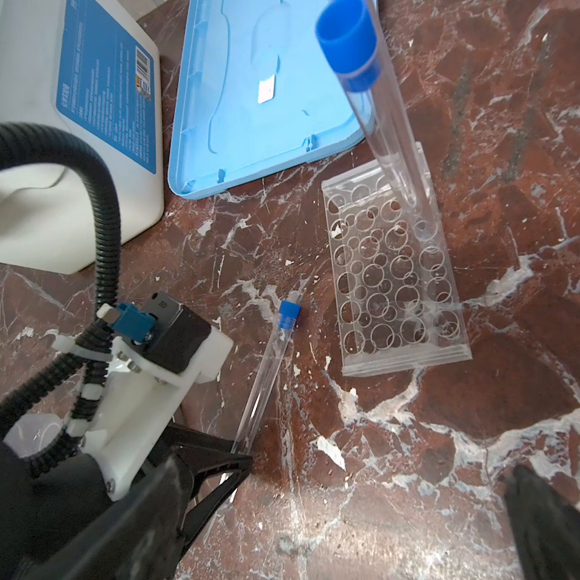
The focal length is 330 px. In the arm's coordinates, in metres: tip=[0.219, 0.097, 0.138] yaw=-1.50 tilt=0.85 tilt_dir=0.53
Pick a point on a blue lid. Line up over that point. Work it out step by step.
Blue lid: at (345, 31)
Where the gripper would land: (427, 429)
Error right in the picture ~ 0.020 m (measured parallel to the ground, though from here the point appears left of the landing spot)
Error up in the picture ~ 0.111 m
Picture right, in the arm's axes = (cos(yaw), sin(yaw)) = (cos(-1.50), sin(-1.50)) = (0.071, -0.997)
Picture up, in the arm's axes = (-sin(yaw), cos(yaw)) = (0.997, 0.071)
Move = error right * picture right + error up * picture up = 0.020 * (0.071, -0.997) + 0.111 * (0.997, 0.071) = (0.112, -0.012) m
New position = tip + move = (0.219, 0.097) + (0.112, -0.012) = (0.331, 0.085) m
Length of the move = sqrt(0.112**2 + (-0.012)**2) = 0.113 m
Lined up to begin with (within 0.02 m)? 0.113 >= 0.02, so no
